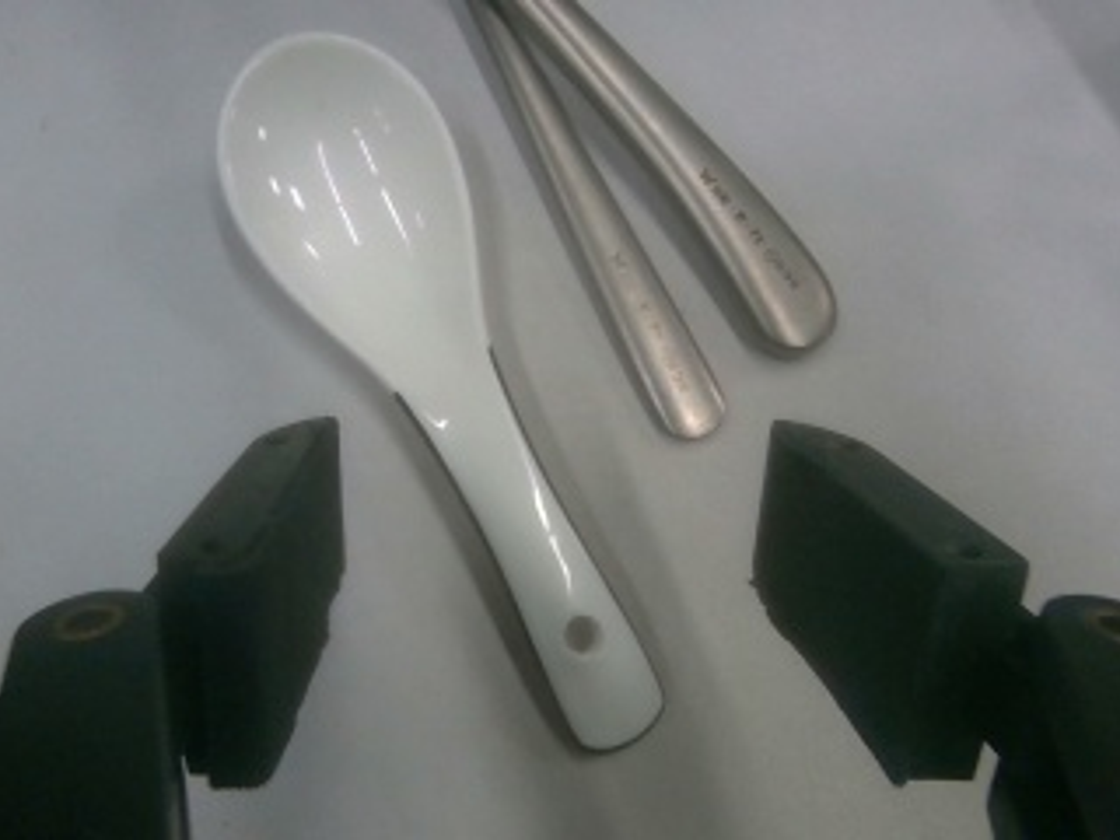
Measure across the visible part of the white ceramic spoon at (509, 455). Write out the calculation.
True size ~ 13.7 cm
Opposite edges: (264, 47), (660, 707)
Apparent size = sqrt((660 - 264)**2 + (707 - 47)**2) = 770 px
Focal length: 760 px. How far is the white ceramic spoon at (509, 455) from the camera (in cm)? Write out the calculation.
Depth = focal length * true size / apparent size = 760 * 13.7 / 770 = 13.5 cm
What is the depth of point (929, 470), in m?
0.139
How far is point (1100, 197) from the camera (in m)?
0.154
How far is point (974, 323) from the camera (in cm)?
14.7
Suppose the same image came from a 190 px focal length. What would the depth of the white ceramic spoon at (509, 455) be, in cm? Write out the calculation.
Depth = focal length * true size / apparent size = 190 * 13.7 / 770 = 3.4 cm
